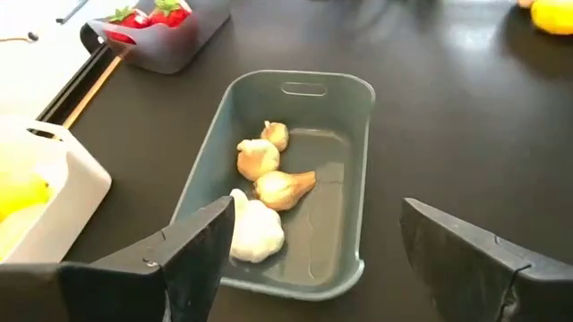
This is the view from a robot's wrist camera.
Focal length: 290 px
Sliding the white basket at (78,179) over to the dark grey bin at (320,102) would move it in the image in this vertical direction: up.
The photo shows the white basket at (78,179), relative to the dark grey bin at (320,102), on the left.
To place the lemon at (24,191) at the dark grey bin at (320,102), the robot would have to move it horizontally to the right in the image.
